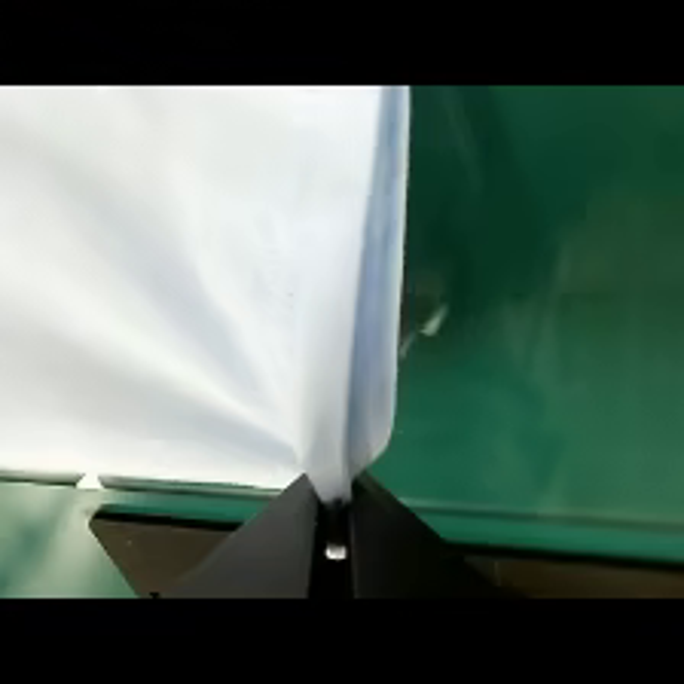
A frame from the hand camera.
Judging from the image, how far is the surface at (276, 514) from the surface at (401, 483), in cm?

Just about 14.8 cm.

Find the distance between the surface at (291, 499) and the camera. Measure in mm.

It's 143 mm away.

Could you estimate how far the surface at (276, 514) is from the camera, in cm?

The surface at (276, 514) sits about 13.5 cm away.

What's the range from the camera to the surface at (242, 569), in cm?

It's about 11.2 cm away.

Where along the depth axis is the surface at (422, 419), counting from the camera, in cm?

About 25.2 cm.

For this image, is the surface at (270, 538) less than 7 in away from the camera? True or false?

True.

